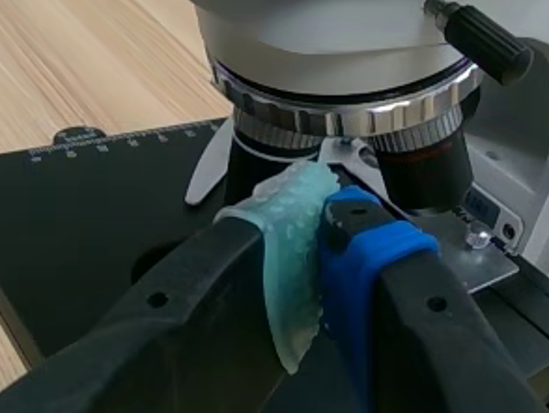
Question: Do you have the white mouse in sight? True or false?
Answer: false

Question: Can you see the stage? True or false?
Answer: true

